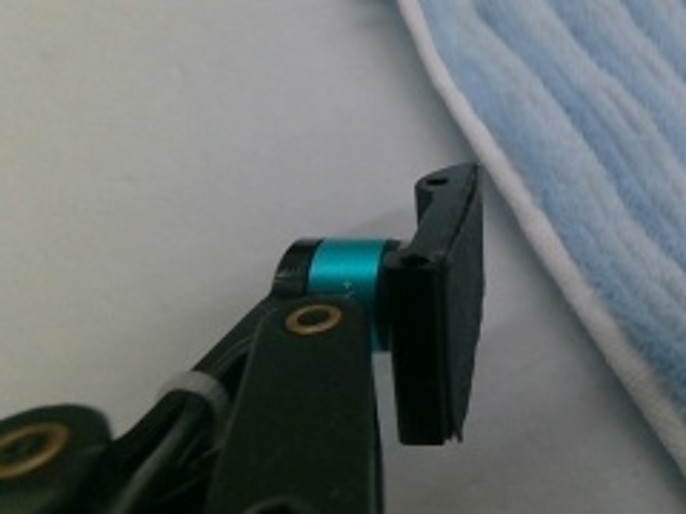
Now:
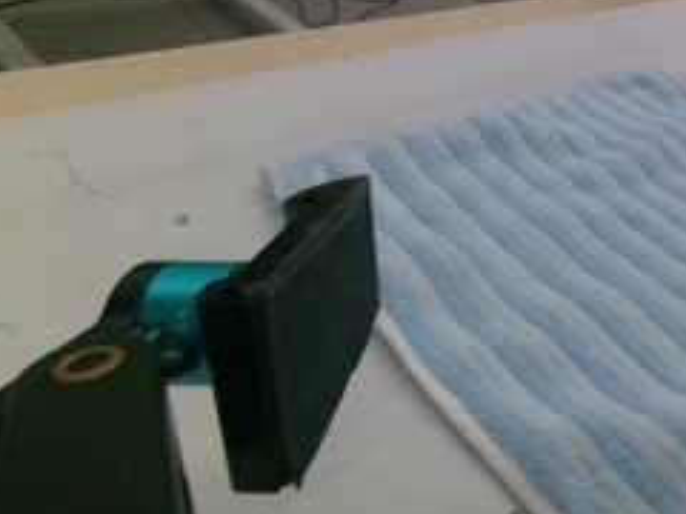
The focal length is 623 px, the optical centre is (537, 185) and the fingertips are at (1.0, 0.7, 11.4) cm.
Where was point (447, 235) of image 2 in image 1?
[620, 75]
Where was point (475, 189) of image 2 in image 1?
out of view
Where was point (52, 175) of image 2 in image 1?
out of view
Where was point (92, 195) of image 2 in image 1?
out of view
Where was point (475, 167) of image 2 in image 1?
out of view
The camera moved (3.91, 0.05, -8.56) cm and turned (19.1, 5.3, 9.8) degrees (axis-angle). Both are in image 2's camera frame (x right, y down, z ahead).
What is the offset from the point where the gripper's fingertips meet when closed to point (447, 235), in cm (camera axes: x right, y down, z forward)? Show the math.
Match in image 1: (620, 75)
Lens distortion: small
Corrected for the turn = (620, 75) rotated by (-19.1, -5.3, -9.8) degrees = (559, 276)
Disparity in x = 559 − 447 = 112 px
Pixels from centre = 559 − 537 = 22 px
Depth = (focal length × move right − pixels from centre × move ahead) / disparity = (623 × 3.91 − 22 × (-8.56)) / 112 = (2435.93 − (-188.32)) / 112 = 2624.25 / 112 = 23.4 cm
Right of the camera = (x − centre x) × depth / focal length = (447 − 537) × 23.4 / 623 = -3.4 cm
Down from the camera = (y − centre y) × depth / focal length = (235 − 185) × 23.4 / 623 = 1.9 cm
Offset = (right, down, depth) − fingertips = (-3.4, 1.9, 23.4) − (1.0, 0.7, 11.4) = (-4.4, 1.2, 12.0) cm
Would the fingertips close on that exact spot? no
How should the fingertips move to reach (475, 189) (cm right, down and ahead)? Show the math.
Match in image 1: out of view, so can't triangulate
Depth by eye ≈ 27.1 cm
Right of the camera = (x − centre x) × depth / focal length = (475 − 537) × 27.1 / 623 = -2.7 cm
Down from the camera = (y − centre y) × depth / focal length = (189 − 185) × 27.1 / 623 = 0.2 cm
Offset = (right, down, depth) − fingertips = (-2.7, 0.2, 27.1) − (1.0, 0.7, 11.4) = (-3.7, -0.5, 15.7) cm
Would the fingertips close on that exact spot? no
